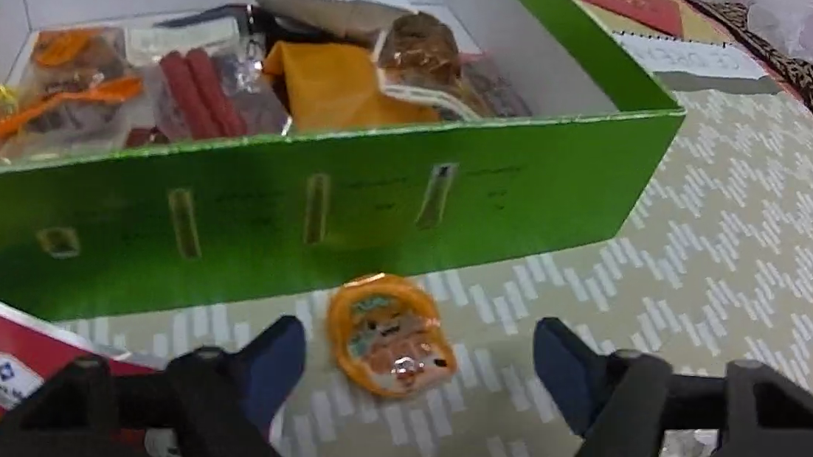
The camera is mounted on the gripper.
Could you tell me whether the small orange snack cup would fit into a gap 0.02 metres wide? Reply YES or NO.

NO.

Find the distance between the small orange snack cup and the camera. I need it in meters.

0.158 metres.

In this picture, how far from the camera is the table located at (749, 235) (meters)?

0.250 metres.

